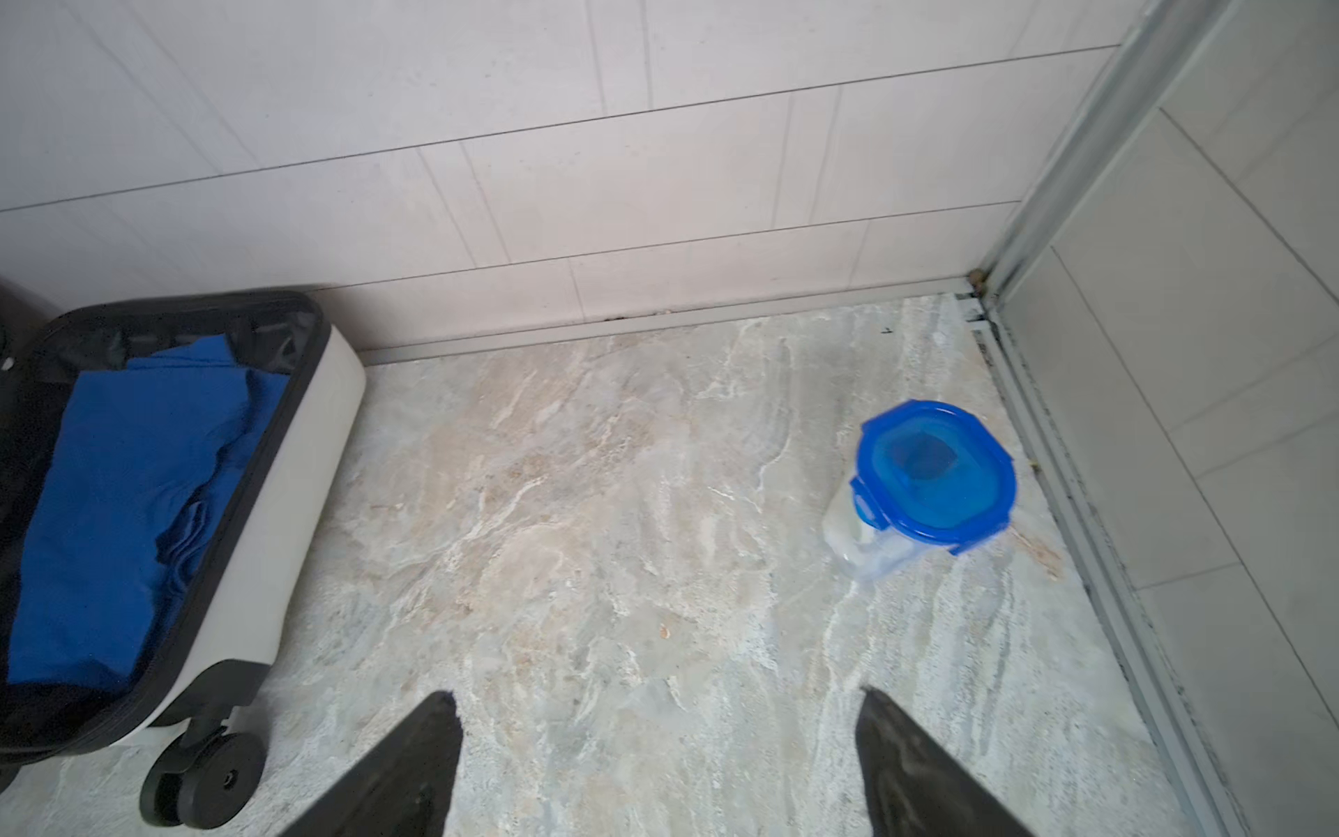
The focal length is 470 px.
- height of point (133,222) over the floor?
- It's 17.2 cm up.
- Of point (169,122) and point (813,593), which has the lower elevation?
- Point (813,593) is lower.
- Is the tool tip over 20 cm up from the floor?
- Yep
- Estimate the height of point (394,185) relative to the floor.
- Its height is 17.1 cm.
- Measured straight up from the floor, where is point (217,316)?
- It's 9.8 cm up.
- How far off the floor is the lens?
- The camera is at 41.6 cm.
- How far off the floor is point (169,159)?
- It's 21.7 cm up.
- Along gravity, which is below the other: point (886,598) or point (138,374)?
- Point (886,598) is lower.
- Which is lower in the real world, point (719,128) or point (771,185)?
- It's point (771,185).
